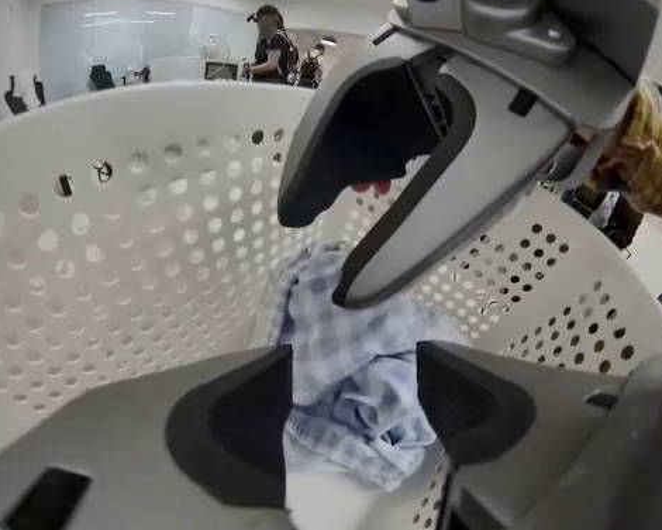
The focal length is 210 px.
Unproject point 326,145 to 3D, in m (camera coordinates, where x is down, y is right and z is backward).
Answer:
(-0.065, -0.003, -0.106)

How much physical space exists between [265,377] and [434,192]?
75mm

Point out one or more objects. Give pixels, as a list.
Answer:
- checked cloth [355,388]

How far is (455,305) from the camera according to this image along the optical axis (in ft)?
0.86

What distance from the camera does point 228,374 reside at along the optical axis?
1.93 inches

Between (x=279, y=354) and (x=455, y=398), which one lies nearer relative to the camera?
(x=455, y=398)

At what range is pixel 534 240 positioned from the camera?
0.567 ft

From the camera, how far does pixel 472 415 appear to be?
0.04 metres

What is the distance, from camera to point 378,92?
91 millimetres

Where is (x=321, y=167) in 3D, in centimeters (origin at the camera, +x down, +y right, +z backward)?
(-5.5, -0.6, -11.3)

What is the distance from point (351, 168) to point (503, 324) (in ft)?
0.89

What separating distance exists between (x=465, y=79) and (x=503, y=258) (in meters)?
0.22

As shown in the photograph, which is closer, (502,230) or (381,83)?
(381,83)

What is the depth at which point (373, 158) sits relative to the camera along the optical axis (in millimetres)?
124

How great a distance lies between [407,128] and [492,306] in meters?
0.24

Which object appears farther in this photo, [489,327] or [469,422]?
[489,327]

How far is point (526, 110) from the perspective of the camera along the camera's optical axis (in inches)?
1.72

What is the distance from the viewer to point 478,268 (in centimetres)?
22.6
